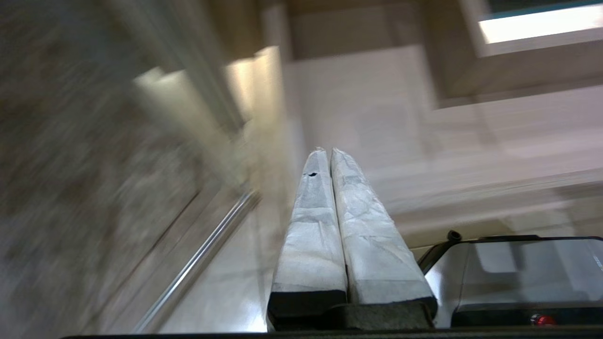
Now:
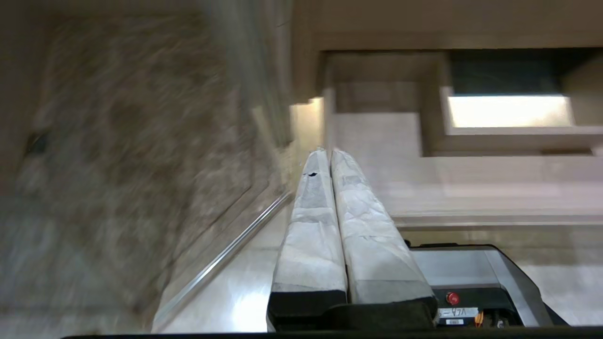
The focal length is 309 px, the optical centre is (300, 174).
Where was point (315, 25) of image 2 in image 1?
out of view
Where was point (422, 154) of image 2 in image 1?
[435, 104]
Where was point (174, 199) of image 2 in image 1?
[91, 225]
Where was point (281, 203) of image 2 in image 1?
[243, 208]
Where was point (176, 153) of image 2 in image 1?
[90, 160]
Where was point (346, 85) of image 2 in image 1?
[308, 18]
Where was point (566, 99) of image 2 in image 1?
out of view
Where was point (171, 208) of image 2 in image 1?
[88, 239]
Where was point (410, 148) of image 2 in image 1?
[415, 97]
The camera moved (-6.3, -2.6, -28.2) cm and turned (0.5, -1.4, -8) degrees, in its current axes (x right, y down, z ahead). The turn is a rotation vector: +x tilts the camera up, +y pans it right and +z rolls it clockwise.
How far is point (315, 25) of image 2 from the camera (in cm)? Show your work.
Match in image 1: out of view, so can't triangulate
Depth: about 56.3 cm
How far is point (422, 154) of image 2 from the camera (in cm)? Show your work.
Match in image 1: (435, 104)
Lens distortion: small
Without the rotation = (435, 104) rotated by (-0.5, 1.4, 8) degrees = (452, 126)
Shift in x = 452 - 422 = 30 px
Pixels from centre = 452 - 300 = 152 px
Depth = (focal length * move right - pixels from centre * move ahead) / shift = (309 * (-6.3) - 152 * (-28.2)) / 30 = (-1946.7 - (-4286.4)) / 30 = 2339.7 / 30 = 78.0 cm
